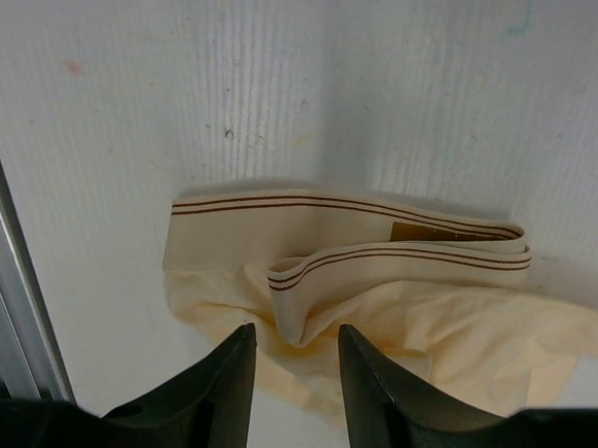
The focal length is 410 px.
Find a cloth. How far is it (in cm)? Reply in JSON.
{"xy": [296, 263], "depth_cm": 18.0}
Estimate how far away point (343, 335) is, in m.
0.135
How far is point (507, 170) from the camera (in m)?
0.174
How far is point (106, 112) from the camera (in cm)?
17.8
